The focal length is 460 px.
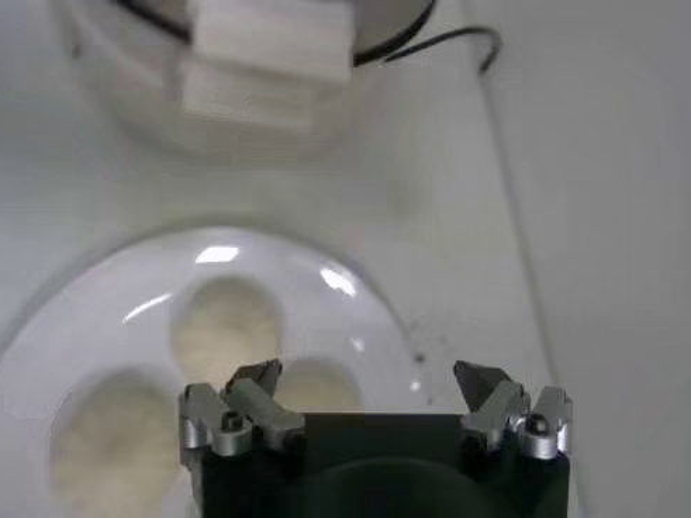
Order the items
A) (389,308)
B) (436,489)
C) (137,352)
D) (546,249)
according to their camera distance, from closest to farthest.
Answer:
(436,489)
(137,352)
(389,308)
(546,249)

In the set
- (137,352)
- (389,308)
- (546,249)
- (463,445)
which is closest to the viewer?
(463,445)

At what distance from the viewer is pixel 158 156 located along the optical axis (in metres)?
0.361

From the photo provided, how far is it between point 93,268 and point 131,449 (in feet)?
0.424

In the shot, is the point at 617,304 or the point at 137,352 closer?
the point at 137,352

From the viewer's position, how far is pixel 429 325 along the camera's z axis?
15.10 inches

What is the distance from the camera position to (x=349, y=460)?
141mm

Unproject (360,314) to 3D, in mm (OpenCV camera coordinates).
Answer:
(12, 45, 372)

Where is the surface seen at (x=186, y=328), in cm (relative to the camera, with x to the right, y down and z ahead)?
(-11.7, 5.1, 33.8)

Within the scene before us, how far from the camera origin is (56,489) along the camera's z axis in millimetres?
299

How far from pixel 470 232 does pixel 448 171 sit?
0.061 meters

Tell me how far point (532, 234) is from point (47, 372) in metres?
0.410

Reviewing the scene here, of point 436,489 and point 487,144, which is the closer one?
point 436,489

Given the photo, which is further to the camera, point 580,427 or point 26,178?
point 580,427

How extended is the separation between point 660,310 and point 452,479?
1.228 feet

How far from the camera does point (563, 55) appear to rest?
488mm

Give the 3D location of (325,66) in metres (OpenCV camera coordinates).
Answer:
(-0.012, -0.114, 0.273)

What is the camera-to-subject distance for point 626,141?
0.435 meters

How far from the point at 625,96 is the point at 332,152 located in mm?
287

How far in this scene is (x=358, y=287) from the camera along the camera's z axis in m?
0.374

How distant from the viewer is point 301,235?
371 millimetres

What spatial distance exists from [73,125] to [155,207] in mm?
88

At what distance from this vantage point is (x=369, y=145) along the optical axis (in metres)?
0.410
